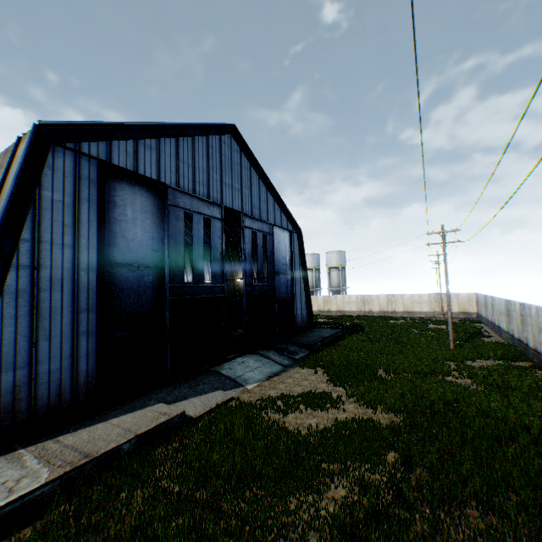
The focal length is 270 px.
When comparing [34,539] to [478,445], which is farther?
[478,445]

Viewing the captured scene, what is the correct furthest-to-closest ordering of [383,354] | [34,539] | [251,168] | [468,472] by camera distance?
[251,168] > [383,354] > [468,472] > [34,539]

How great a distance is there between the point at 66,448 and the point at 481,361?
2286 centimetres

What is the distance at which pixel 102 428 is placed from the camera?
31.4 ft

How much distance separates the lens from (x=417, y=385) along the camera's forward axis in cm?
1361

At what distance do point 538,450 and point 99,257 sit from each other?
16.5 meters

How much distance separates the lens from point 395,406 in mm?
11352

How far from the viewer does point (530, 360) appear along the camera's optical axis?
17.6 metres

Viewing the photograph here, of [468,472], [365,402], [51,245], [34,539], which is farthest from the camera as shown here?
[365,402]

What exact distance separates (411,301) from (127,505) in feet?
148

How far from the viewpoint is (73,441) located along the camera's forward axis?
8742 millimetres

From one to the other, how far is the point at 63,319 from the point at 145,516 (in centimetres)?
750

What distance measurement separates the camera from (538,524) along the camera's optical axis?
5781 mm

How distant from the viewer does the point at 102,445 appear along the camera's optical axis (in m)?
8.44

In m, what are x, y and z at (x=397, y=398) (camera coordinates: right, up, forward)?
(5.62, -5.66, 12.03)

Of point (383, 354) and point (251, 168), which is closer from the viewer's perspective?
point (383, 354)

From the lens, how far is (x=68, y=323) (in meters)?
10.5

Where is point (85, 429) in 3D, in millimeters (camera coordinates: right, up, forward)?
(-6506, -5557, 9484)

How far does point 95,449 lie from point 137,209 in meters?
10.3

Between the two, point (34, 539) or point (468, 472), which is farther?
point (468, 472)

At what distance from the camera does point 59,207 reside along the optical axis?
10.5m

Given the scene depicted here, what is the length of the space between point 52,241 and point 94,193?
2.72m

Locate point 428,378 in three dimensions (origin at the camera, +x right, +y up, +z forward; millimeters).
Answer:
(8242, -5665, 14219)
